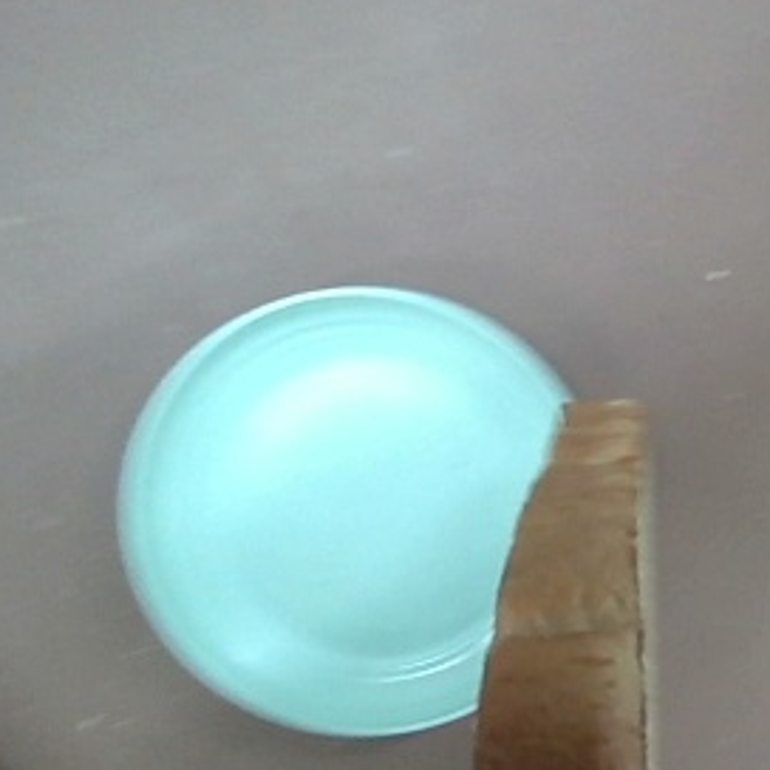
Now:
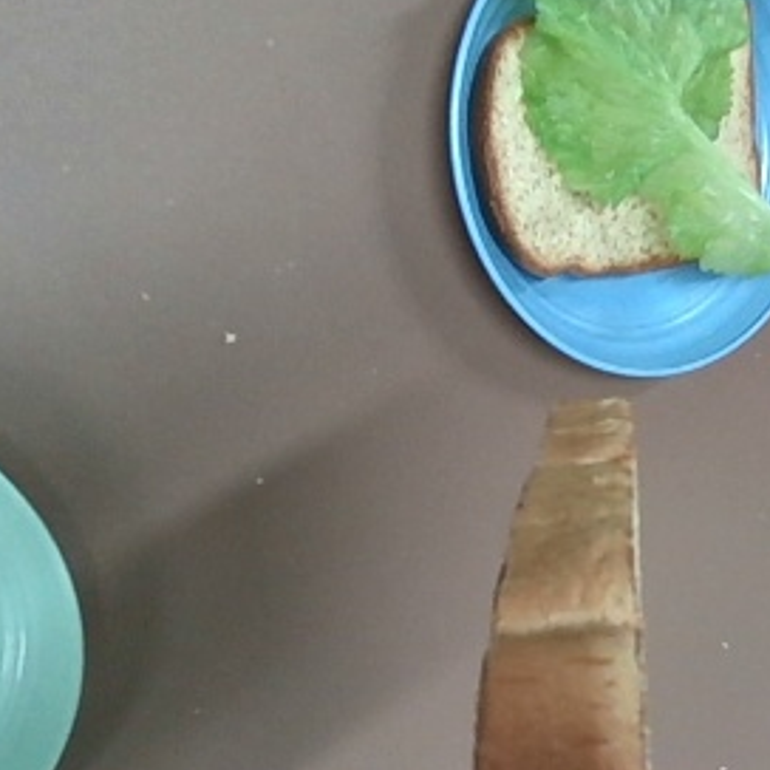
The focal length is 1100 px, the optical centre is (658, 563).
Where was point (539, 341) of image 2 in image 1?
out of view
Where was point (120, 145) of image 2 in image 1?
[638, 123]
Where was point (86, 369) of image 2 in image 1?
[607, 302]
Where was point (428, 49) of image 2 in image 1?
out of view
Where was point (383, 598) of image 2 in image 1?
out of view
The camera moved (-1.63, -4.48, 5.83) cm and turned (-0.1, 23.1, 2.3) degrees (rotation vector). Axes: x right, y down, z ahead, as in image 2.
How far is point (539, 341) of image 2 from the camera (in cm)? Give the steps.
Same point in image 1: out of view, so can't triangulate
Estimated depth ≈ 49.0 cm
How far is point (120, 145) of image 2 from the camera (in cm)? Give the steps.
Same point in image 1: (638, 123)
Lens distortion: small
With the camera's turn undone = (638, 123) rotated by (0.1, -23.1, -2.3) degrees = (144, 88)
Disparity in y = 88 − 145 = -57 px
Pixels from centre = 88 − 563 = -475 px
Depth = (focal length × move down − pixels from centre × move ahead) ÷ disparity = (1100 × (-4.48) − (-475) × 5.83) ÷ (-57) = (-4928 − (-2769.25)) ÷ (-57) = -2158.75 ÷ (-57) = 37.9 cm
